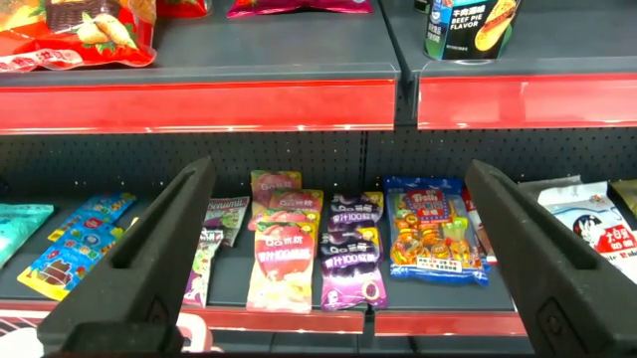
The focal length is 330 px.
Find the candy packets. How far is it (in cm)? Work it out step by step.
Pixel: (348, 254)
Endpoints: (321, 270), (377, 267)
Span in pixels = √((377 − 321)² + (270 − 267)²) = 56 px
Real span ≈ 9.8 cm
Depth = focal length × real span ÷ span in pixels = 330 × 9.8 ÷ 56 = 57.8 cm
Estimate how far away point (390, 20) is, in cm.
35.0
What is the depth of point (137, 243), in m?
0.09
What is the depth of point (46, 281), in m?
0.56
